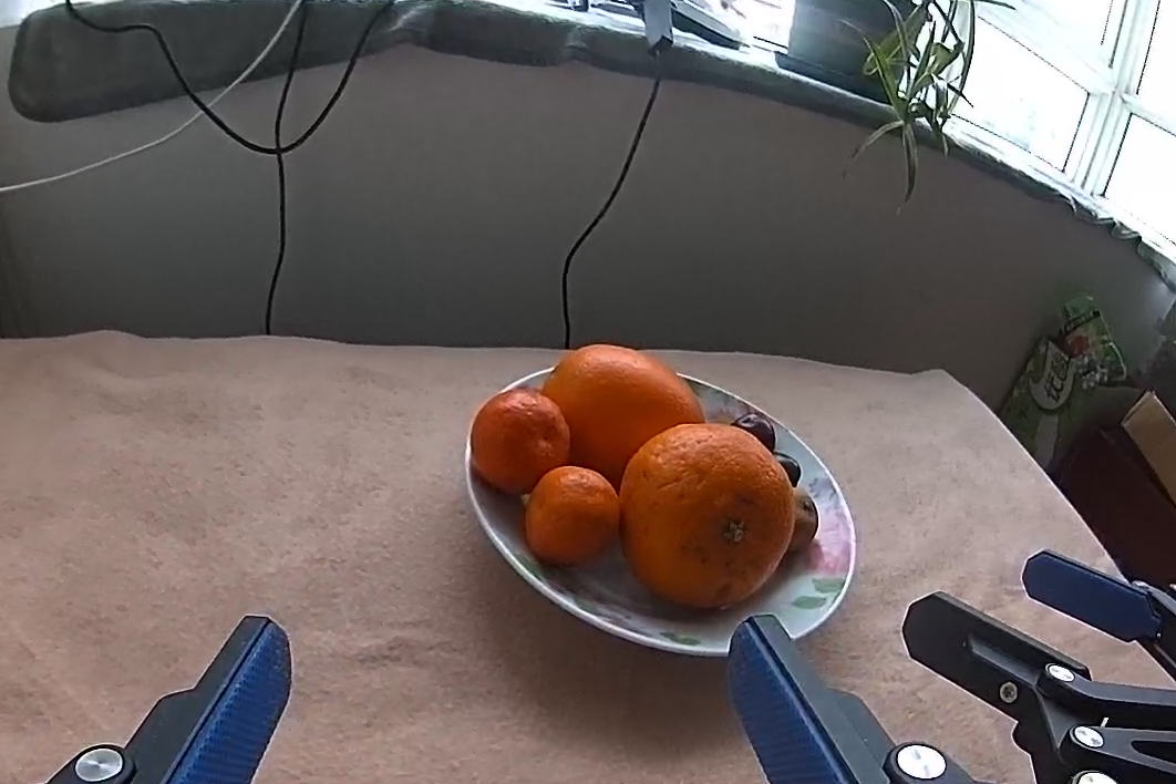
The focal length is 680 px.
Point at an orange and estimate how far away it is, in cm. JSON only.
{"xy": [705, 514], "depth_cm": 23.4}
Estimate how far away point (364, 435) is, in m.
0.329
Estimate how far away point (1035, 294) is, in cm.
66.6
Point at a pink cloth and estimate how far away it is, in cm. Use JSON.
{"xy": [80, 548], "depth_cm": 24.4}
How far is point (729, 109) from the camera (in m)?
0.479
